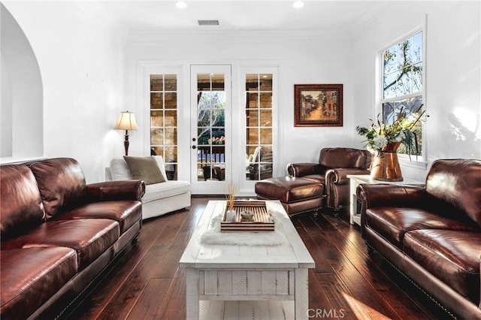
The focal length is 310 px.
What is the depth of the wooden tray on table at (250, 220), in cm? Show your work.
Edges: (220, 222), (274, 223)
Physical size ≈ 38.4 cm
Size in pixels = √((274 − 220)² + (223 − 222)²) = 54 px
Distance from the camera = focal length × physical size / size in pixels = 310 × 38.4 / 54 = 220.4 cm
